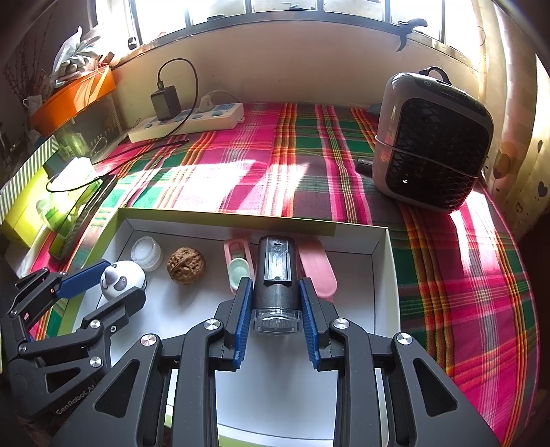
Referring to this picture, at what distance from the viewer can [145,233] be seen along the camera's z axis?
0.189 meters

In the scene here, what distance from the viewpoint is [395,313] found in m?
0.099

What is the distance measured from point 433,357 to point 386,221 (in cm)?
13.1

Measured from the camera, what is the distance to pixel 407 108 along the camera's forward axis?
0.402 feet

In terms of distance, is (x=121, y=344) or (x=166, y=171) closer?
(x=121, y=344)

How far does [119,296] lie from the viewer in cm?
10.8

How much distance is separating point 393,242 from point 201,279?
166 millimetres

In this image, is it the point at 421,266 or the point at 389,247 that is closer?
the point at 389,247

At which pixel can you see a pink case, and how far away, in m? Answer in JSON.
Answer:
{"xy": [318, 267], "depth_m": 0.132}

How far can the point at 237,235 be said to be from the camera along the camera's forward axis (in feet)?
0.542

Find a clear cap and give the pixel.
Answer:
[277, 322]

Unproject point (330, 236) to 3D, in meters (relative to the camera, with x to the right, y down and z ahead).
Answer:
(0.041, 0.004, 0.148)

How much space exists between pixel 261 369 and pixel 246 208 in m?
0.141

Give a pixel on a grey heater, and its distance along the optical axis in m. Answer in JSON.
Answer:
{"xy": [433, 141], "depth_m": 0.128}

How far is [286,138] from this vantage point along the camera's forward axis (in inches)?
11.40

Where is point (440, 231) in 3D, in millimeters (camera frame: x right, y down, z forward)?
(174, 0, 170)

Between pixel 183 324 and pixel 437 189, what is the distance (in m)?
0.249

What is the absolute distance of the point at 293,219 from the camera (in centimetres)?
14.4

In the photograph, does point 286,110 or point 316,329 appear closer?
point 316,329

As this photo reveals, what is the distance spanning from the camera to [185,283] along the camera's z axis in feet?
0.466
